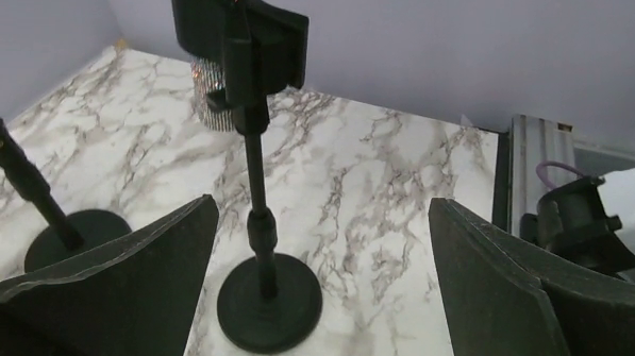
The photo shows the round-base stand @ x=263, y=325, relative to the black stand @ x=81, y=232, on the right.
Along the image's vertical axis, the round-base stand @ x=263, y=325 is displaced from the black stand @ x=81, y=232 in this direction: down.
